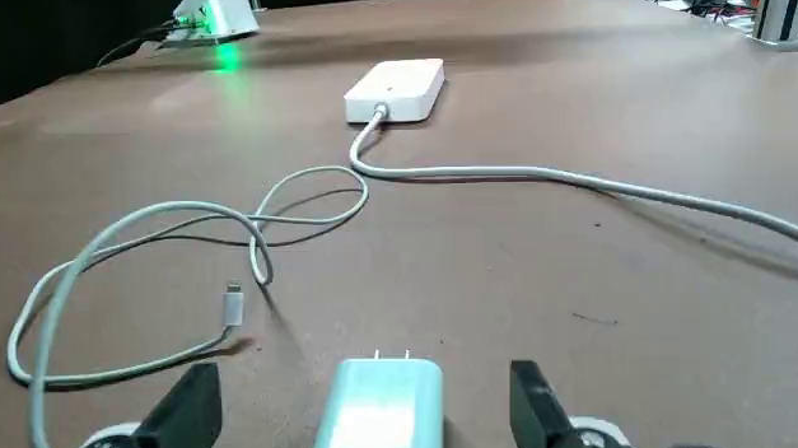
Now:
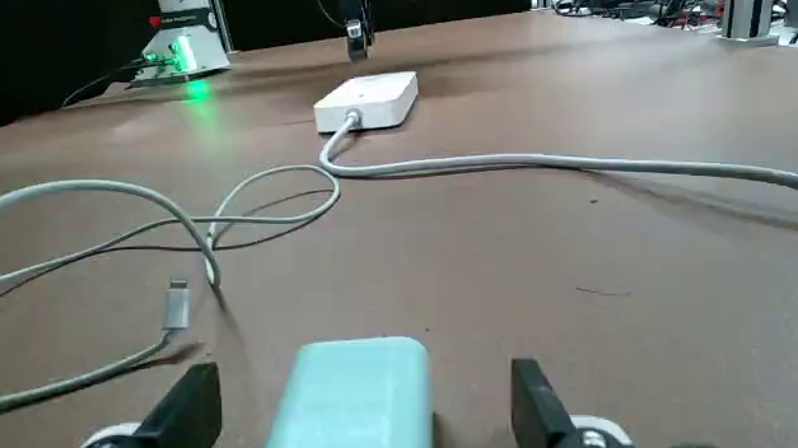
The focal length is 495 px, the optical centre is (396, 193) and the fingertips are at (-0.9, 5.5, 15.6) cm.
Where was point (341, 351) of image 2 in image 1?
[374, 368]
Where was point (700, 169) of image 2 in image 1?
[700, 204]
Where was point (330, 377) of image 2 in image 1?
[365, 390]
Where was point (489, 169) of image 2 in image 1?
[509, 180]
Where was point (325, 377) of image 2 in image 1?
[361, 390]
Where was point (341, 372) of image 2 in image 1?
[374, 387]
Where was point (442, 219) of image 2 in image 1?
[461, 231]
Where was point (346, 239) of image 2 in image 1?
[375, 245]
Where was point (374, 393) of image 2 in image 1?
[400, 408]
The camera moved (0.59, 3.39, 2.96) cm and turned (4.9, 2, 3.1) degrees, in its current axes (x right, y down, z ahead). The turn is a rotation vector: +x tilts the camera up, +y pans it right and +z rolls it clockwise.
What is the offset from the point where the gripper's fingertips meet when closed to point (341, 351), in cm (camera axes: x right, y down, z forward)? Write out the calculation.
In image 1: (374, 368)
Lens distortion: small
Without the rotation = (374, 368) rotated by (-4.9, -2, -3.1) degrees = (367, 419)
Parallax in y = 419 - 351 = 68 px
Pixels from centre = 419 - 193 = 226 px
Depth = (focal length * move down - pixels from centre * move ahead) / parallax = (495 * 3.39 - 226 * 2.96) / 68 = (1678.05 - 668.96) / 68 = 1009.09 / 68 = 14.8 cm
Right of the camera = (x - centre x) * depth / focal length = (341 - 396) * 14.8 / 495 = -1.6 cm
Down from the camera = (y - centre y) * depth / focal length = (351 - 193) * 14.8 / 495 = 4.7 cm
Offset = (right, down, depth) - fingertips = (-1.6, 4.7, 14.8) - (-0.9, 5.5, 15.6) = (-0.7, -0.8, -0.8) cm
Between the fingers? yes
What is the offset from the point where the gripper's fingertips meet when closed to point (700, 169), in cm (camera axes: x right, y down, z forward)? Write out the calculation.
In image 1: (700, 204)
Lens distortion: small
Without the rotation = (700, 204) rotated by (-4.9, -2, -3.1) degrees = (679, 230)
Parallax in y = 230 - 169 = 61 px
Pixels from centre = 230 - 193 = 37 px
Depth = (focal length * move down - pixels from centre * move ahead) / parallax = (495 * 3.39 - 37 * 2.96) / 61 = (1678.05 - 109.52) / 61 = 1568.53 / 61 = 25.7 cm
Right of the camera ~ 16.0 cm
Down from the camera ~ -1.2 cm
Offset = (right, down, depth) - fingertips = (16.0, -1.2, 25.7) - (-0.9, 5.5, 15.6) = (16.9, -6.7, 10.1) cm
Between the fingers? no
